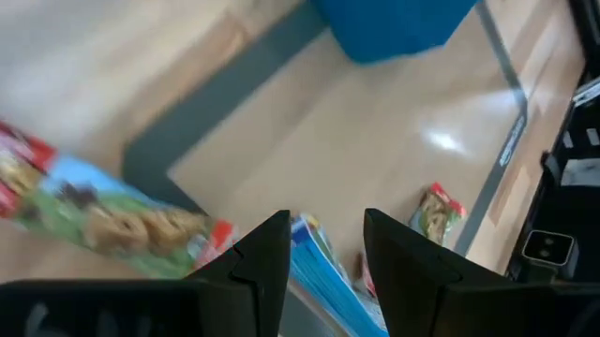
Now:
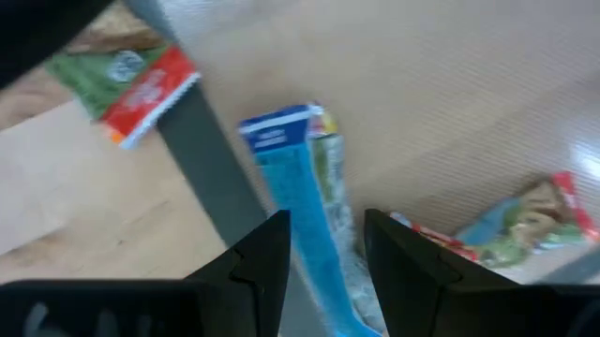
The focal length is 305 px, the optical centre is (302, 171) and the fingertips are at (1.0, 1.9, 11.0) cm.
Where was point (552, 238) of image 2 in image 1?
[447, 224]
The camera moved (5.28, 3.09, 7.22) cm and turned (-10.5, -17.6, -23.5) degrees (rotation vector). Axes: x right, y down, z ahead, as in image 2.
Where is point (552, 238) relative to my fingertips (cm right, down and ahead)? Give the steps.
Same point in image 1: (447, 224)
Lens distortion: small
Corrected for the turn = (447, 224) rotated by (10.5, 17.6, 23.5) degrees = (544, 257)
Disparity in y = 257 - 238 = 19 px
Pixels from centre = 257 - 171 = 86 px
Depth = (focal length * move down - pixels from centre * move ahead) / disparity = (305 * 3.09 - 86 * 7.22) / 19 = (942.45 - 620.92) / 19 = 321.53 / 19 = 16.9 cm
Right of the camera: about 14.1 cm
Down from the camera: about 3.8 cm
Offset = (right, down, depth) - fingertips = (14.1, 3.8, 16.9) - (1.0, 1.9, 11.0) = (13.1, 1.9, 5.9) cm
Between the fingers? no
